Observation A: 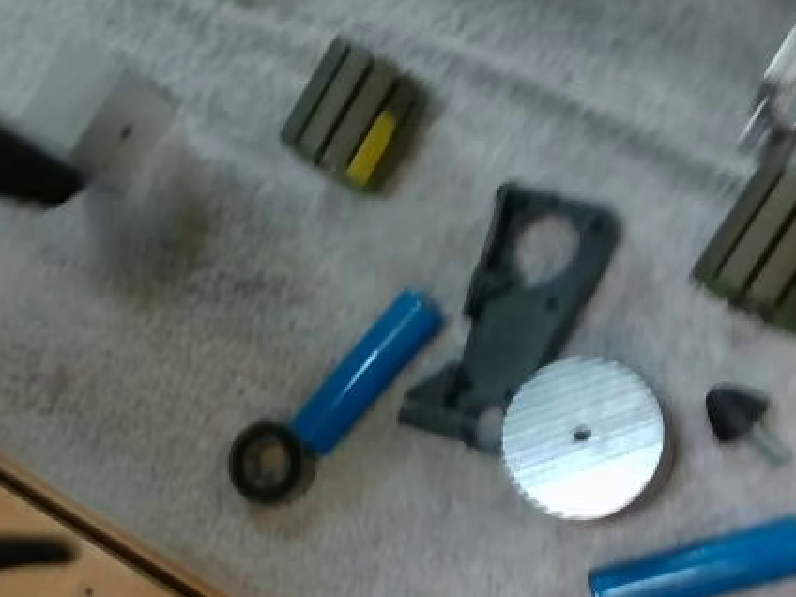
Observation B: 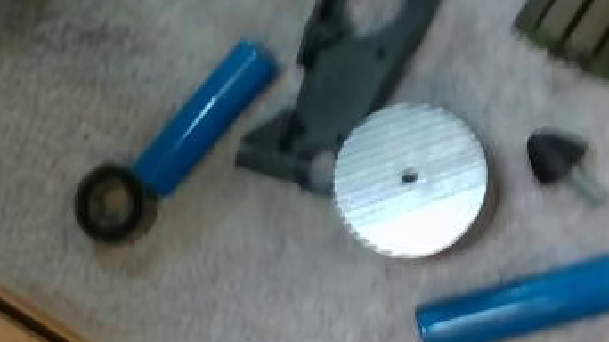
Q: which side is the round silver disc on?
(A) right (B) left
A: (A)
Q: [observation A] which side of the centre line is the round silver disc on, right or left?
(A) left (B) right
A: (B)
